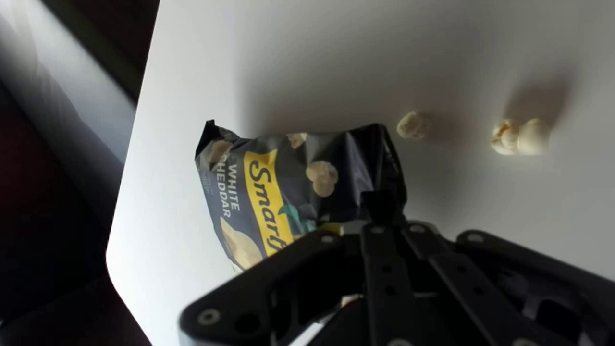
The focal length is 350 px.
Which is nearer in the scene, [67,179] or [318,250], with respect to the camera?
[318,250]

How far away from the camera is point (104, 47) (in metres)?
0.982

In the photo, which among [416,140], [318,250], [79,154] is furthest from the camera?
[79,154]

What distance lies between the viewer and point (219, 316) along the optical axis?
85 mm

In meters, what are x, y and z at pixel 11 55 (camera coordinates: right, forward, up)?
(-1.053, 1.246, 0.421)

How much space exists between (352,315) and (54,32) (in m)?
1.287

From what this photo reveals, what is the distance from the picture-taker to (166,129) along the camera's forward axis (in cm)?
34.5

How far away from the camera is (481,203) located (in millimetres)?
186

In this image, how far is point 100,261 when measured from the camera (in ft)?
3.305

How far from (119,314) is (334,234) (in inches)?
40.19

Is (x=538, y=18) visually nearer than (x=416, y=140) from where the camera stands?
Yes

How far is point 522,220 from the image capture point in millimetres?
176

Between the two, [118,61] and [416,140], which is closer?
[416,140]

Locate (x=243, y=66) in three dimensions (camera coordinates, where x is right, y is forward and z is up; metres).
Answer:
(-0.050, 0.269, 0.083)

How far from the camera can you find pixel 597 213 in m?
0.158

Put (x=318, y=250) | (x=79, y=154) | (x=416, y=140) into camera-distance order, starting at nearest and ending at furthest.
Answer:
(x=318, y=250) < (x=416, y=140) < (x=79, y=154)

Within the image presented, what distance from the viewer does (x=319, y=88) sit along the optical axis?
0.233 meters

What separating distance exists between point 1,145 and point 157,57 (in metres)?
1.188

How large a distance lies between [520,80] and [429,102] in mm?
43

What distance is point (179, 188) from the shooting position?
350mm

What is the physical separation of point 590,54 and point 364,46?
0.354ft

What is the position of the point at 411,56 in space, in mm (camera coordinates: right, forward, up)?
(56, 194, 65)

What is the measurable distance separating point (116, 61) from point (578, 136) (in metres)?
1.063
